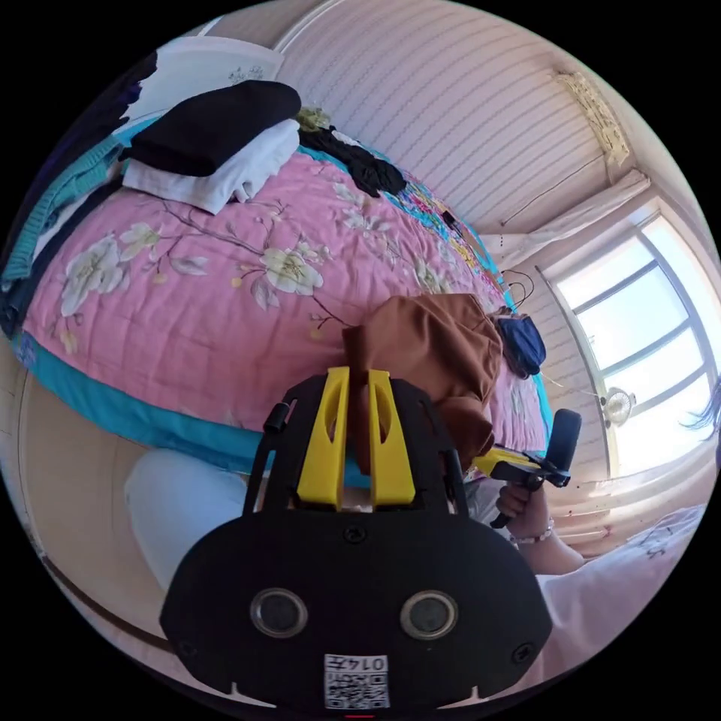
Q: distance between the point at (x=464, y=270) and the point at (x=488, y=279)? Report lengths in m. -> 0.506 m
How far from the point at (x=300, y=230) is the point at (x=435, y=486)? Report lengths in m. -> 0.435 m
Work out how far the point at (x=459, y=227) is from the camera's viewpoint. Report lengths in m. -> 1.325 m
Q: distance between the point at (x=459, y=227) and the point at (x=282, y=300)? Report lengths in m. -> 1.674 m
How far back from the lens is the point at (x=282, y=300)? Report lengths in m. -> 0.278 m
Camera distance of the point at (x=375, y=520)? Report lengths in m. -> 0.049 m
